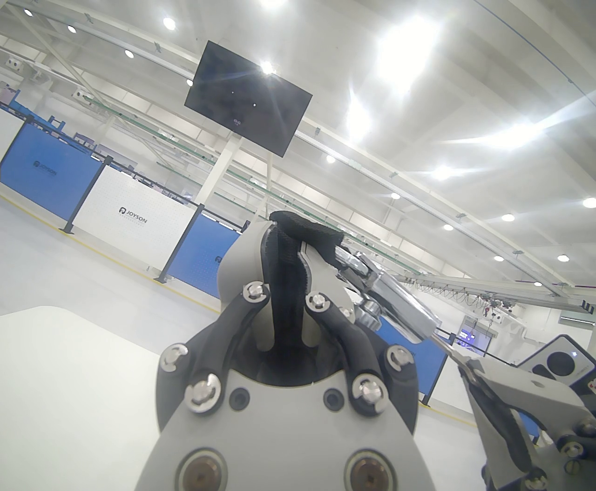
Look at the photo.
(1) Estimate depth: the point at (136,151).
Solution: 5.29 m.
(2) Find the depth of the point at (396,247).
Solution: 6.28 m.
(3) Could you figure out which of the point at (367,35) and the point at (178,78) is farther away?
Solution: The point at (178,78).
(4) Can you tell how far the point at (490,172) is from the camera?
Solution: 4.02 m.
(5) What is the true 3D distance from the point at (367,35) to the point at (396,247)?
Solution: 4.86 m.
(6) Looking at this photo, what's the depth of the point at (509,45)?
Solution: 2.60 m.
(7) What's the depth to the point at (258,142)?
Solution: 3.47 m.
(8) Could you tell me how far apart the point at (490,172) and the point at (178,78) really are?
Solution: 6.64 m.
